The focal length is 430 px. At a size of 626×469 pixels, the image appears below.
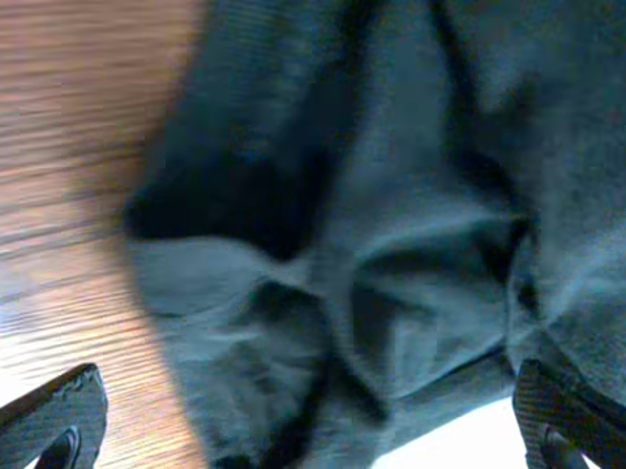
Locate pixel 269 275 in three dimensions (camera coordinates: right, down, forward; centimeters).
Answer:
(-1.1, 1.1, 10.9)

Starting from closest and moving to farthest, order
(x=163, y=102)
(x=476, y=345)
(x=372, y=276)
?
1. (x=163, y=102)
2. (x=372, y=276)
3. (x=476, y=345)

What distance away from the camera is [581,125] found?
10.6 cm

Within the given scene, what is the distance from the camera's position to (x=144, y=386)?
122mm

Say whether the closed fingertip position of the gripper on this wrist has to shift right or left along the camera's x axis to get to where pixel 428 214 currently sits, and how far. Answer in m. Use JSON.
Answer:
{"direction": "right", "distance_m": 0.033}

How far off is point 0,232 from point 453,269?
0.12m

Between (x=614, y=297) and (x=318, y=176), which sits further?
(x=614, y=297)

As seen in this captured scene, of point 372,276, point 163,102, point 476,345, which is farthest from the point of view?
point 476,345

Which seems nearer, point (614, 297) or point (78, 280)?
point (78, 280)

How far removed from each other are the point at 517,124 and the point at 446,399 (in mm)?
100

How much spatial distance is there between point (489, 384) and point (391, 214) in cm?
8.8

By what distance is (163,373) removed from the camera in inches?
4.83

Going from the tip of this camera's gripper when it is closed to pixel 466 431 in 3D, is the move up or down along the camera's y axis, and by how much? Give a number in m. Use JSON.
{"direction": "down", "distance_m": 0.056}

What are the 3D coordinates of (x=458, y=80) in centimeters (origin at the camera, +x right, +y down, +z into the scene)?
(3.7, -3.9, 10.8)

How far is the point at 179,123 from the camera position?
0.10 metres

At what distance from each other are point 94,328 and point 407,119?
99 millimetres

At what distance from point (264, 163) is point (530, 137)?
0.223 ft

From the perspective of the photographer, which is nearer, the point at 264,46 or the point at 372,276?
the point at 264,46

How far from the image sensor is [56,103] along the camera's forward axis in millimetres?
90

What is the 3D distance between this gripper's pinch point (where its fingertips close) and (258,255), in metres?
0.03

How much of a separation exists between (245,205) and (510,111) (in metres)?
0.07

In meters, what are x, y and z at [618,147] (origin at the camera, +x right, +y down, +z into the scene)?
(0.079, -0.022, 0.108)

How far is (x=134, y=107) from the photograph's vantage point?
0.10m

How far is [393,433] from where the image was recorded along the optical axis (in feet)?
0.50

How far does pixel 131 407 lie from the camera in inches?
4.83

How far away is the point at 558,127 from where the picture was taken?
10.6 centimetres

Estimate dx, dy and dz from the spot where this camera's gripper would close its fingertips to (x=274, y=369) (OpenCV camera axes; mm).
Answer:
(-11, 7, 34)
